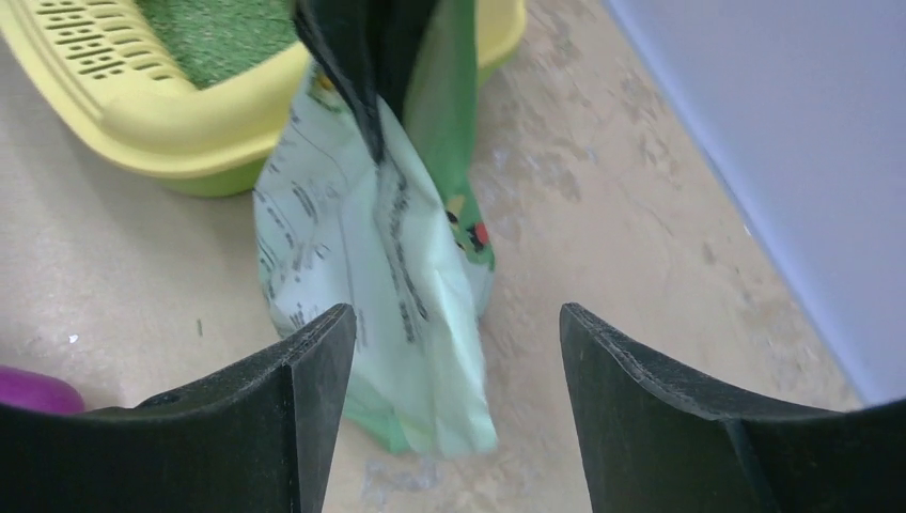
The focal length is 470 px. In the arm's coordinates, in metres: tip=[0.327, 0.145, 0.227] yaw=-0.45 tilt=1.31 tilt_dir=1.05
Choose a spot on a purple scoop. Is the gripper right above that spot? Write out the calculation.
Purple scoop: at (32, 390)
Going straight down, the gripper lands at: (434, 339)
Offset right in the picture ≈ -0.204 m
Offset up in the picture ≈ -0.008 m
Picture right, in the arm's axes = (cos(yaw), sin(yaw)) = (cos(-0.45), sin(-0.45)) = (0.900, -0.435)
Picture up, in the arm's axes = (-sin(yaw), cos(yaw)) = (0.435, 0.900)
Move = offset right · picture right + offset up · picture up = -0.204 · (0.900, -0.435) + (-0.008) · (0.435, 0.900) = (-0.187, 0.082) m
Goal = tip + move = (0.327, 0.145) + (-0.187, 0.082) = (0.140, 0.227) m
Length of the move = √((-0.187)² + 0.082²) = 0.204 m
Lined up (within 0.02 m)? 0.204 ≥ 0.02, so no
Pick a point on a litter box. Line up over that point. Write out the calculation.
Litter box: at (190, 136)
Going straight down, the gripper lands at: (434, 339)
Offset right in the picture ≈ -0.137 m
Offset up in the picture ≈ 0.136 m
Picture right, in the arm's axes = (cos(yaw), sin(yaw)) = (cos(-0.45), sin(-0.45)) = (0.900, -0.435)
Picture up, in the arm's axes = (-sin(yaw), cos(yaw)) = (0.435, 0.900)
Move = offset right · picture right + offset up · picture up = -0.137 · (0.900, -0.435) + 0.136 · (0.435, 0.900) = (-0.064, 0.182) m
Goal = tip + move = (0.327, 0.145) + (-0.064, 0.182) = (0.263, 0.327) m
Length of the move = √((-0.064)² + 0.182²) = 0.193 m
Lined up before the move (within 0.02 m)? 0.193 ≥ 0.02, so no
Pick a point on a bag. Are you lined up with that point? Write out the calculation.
Bag: at (360, 248)
Going straight down, the gripper lands at: (434, 339)
Offset right in the picture ≈ -0.031 m
Offset up in the picture ≈ 0.057 m
Picture right, in the arm's axes = (cos(yaw), sin(yaw)) = (cos(-0.45), sin(-0.45)) = (0.900, -0.435)
Picture up, in the arm's axes = (-sin(yaw), cos(yaw)) = (0.435, 0.900)
Move = offset right · picture right + offset up · picture up = -0.031 · (0.900, -0.435) + 0.057 · (0.435, 0.900) = (-0.003, 0.065) m
Goal = tip + move = (0.327, 0.145) + (-0.003, 0.065) = (0.324, 0.210) m
Length of the move = √((-0.003)² + 0.065²) = 0.065 m
Lined up (within 0.02 m)? 0.065 ≥ 0.02, so no
